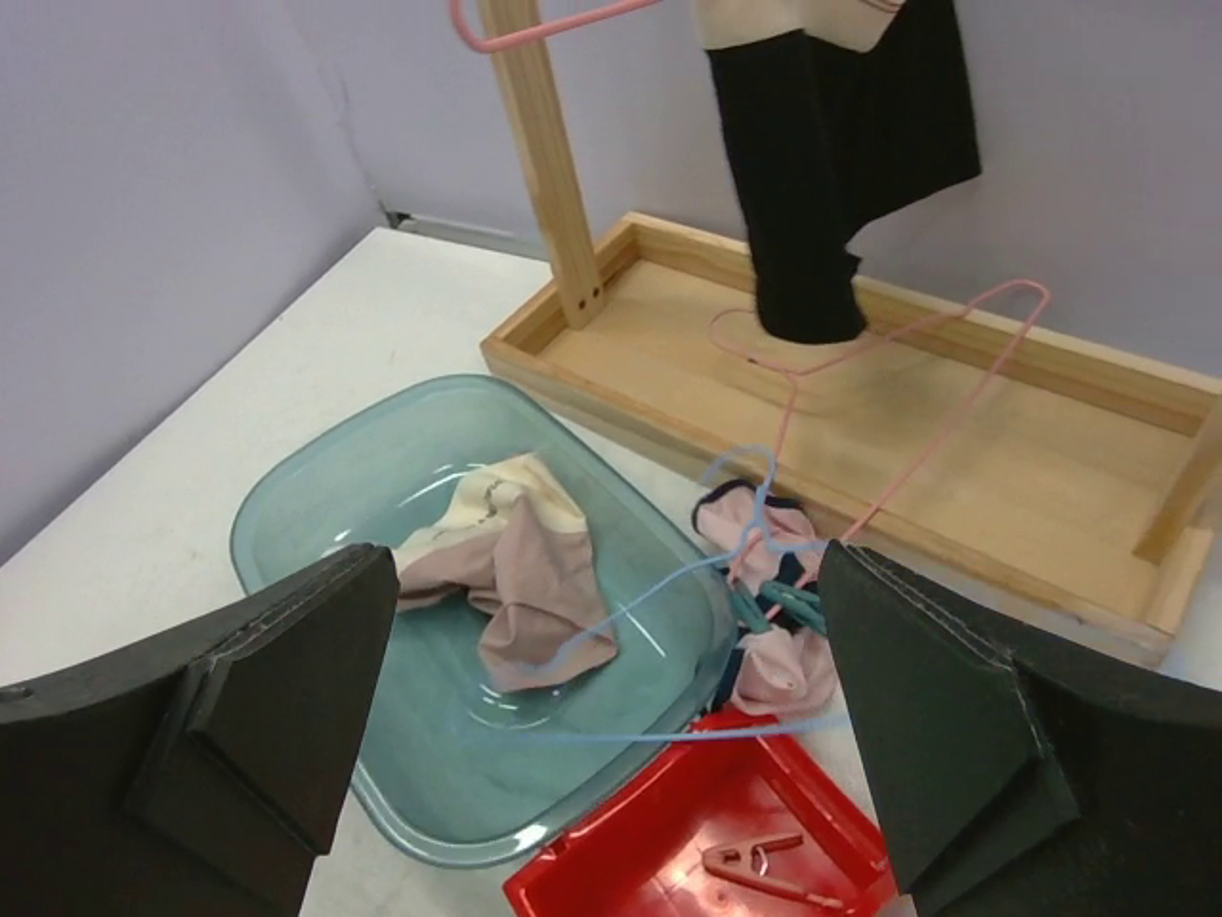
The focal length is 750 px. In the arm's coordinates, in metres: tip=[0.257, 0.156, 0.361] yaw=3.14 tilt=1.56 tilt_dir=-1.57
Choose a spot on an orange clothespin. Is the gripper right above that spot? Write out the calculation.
Orange clothespin: pixel (732, 860)
Going straight down, the gripper lands at: (713, 892)
Offset right in the picture ~ 0.012 m
Offset up in the picture ~ 0.016 m
Picture right, in the arm's axes = (cos(yaw), sin(yaw)) = (cos(3.14), sin(3.14)) = (-1.000, 0.002)
Picture up, in the arm's axes = (-sin(yaw), cos(yaw)) = (-0.002, -1.000)
Move = offset right * picture right + offset up * picture up = 0.012 * (-1.000, 0.002) + 0.016 * (-0.002, -1.000) = (-0.012, -0.016) m
Target = tip + move = (0.257, 0.156) + (-0.012, -0.016) = (0.245, 0.140) m
Distance to move = sqrt((-0.012)**2 + (-0.016)**2) = 0.02000 m
Lined up (within 0.02 m)? 0.02000 >= 0.02, so no
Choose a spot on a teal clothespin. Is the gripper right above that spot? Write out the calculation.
Teal clothespin: pixel (799, 602)
Going straight down, the gripper lands at: (713, 892)
Offset right in the picture ~ 0.070 m
Offset up in the picture ~ 0.151 m
Picture right, in the arm's axes = (cos(yaw), sin(yaw)) = (cos(3.14), sin(3.14)) = (-1.000, 0.002)
Picture up, in the arm's axes = (-sin(yaw), cos(yaw)) = (-0.002, -1.000)
Move = offset right * picture right + offset up * picture up = 0.070 * (-1.000, 0.002) + 0.151 * (-0.002, -1.000) = (-0.070, -0.151) m
Target = tip + move = (0.257, 0.156) + (-0.070, -0.151) = (0.187, 0.005) m
Distance to move = sqrt((-0.070)**2 + (-0.151)**2) = 0.166 m
Lined up (within 0.02 m)? 0.166 >= 0.02, so no
